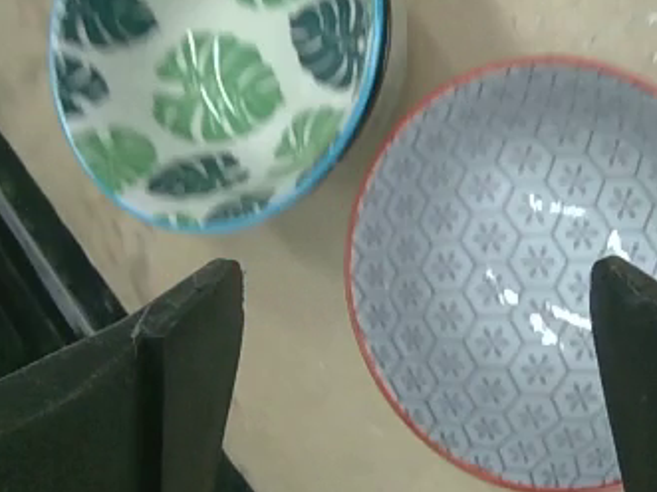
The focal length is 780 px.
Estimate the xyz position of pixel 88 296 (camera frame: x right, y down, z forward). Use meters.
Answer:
(-0.118, 0.024, 0.404)

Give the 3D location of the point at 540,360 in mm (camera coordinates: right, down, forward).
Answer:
(65, 35, 234)

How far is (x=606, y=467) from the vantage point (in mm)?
198

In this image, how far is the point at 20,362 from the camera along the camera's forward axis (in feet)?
1.30

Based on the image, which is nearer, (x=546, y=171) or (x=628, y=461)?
(x=628, y=461)

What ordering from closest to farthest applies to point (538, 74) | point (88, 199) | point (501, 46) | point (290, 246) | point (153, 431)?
1. point (153, 431)
2. point (538, 74)
3. point (501, 46)
4. point (290, 246)
5. point (88, 199)

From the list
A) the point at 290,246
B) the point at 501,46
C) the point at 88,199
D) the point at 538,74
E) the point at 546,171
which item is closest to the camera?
the point at 538,74

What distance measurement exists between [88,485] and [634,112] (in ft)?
0.53

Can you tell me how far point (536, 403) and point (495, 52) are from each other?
121mm

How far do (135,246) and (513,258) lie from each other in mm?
190

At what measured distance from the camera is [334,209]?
30.7 centimetres

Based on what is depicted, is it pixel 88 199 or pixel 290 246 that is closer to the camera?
pixel 290 246

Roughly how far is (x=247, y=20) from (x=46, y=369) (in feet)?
0.70

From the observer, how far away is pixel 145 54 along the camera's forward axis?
28.8cm

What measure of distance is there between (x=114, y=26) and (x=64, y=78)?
2.6 cm

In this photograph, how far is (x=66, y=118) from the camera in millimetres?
267

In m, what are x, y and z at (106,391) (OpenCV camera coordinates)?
(-0.024, 0.016, 0.090)

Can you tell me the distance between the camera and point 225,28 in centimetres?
29.0

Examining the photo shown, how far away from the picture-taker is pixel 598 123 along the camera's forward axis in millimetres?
208

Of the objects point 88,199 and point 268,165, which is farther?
point 88,199

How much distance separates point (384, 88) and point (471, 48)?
0.137 ft

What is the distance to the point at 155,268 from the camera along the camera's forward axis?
1.178 feet

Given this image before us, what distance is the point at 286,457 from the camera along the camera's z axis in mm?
325
